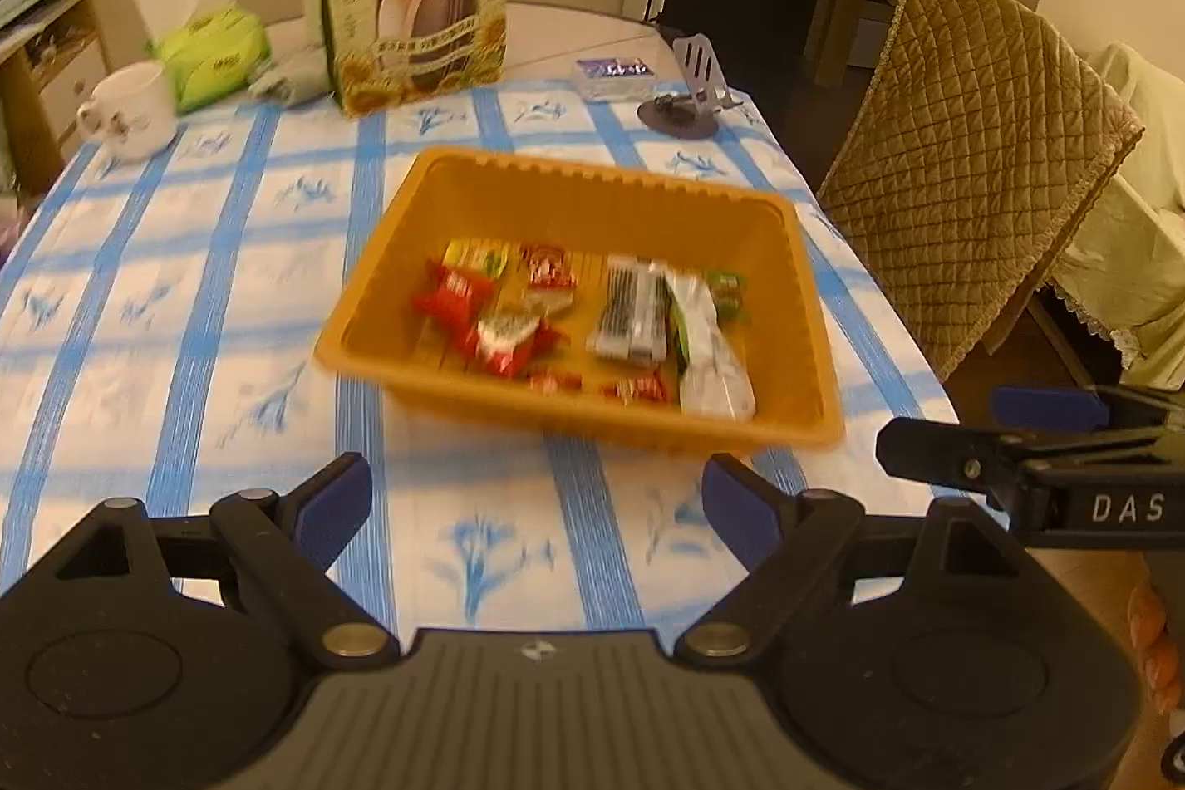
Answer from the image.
[request] Which of the orange plastic tray near (587,211) or the white mug could be photographed in full against the smaller backdrop?
[reply] The white mug
[request] If the white mug and the orange plastic tray near (587,211) were each laid flat in a case, which would need the shorter case, the orange plastic tray near (587,211) or the white mug?
[reply] The white mug
[request] Of two statements, 'the white mug is left of the centre' and 'the white mug is right of the centre', which is true, the second or the first?
[reply] The first
